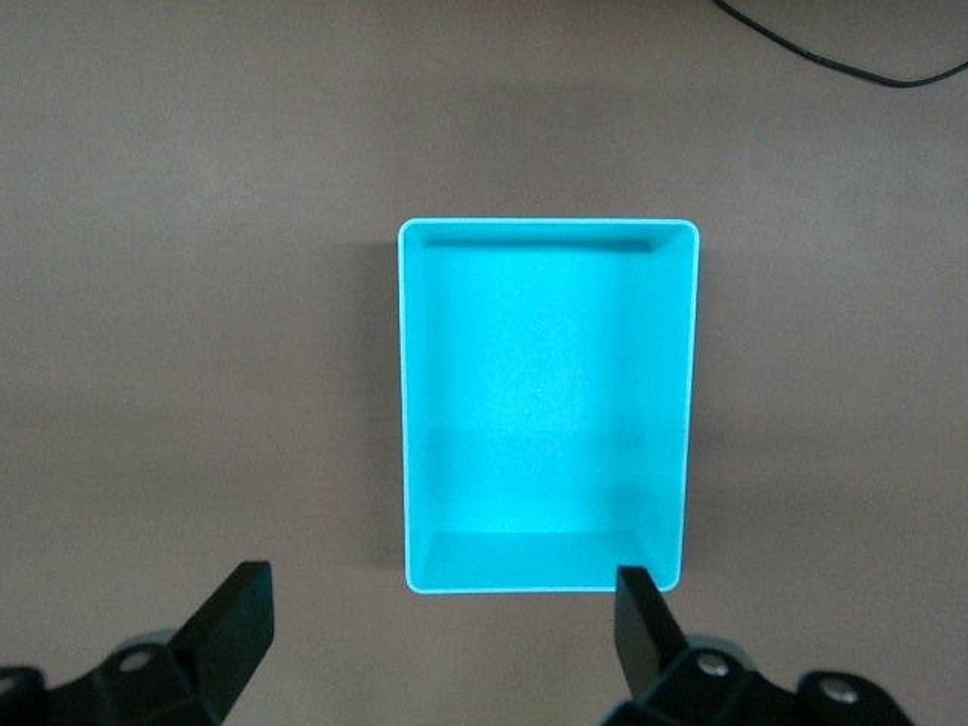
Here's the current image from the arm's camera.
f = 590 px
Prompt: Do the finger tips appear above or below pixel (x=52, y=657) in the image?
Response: above

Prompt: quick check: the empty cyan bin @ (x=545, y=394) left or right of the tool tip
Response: right

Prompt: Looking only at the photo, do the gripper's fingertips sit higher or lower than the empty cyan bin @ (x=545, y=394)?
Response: lower

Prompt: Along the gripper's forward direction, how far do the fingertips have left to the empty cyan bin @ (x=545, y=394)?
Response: 16 inches

